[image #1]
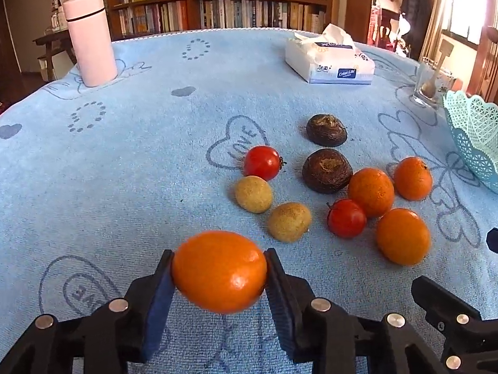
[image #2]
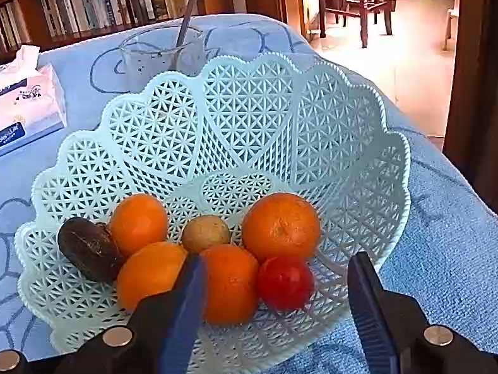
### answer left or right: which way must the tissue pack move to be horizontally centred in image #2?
right

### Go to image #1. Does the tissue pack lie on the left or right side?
right

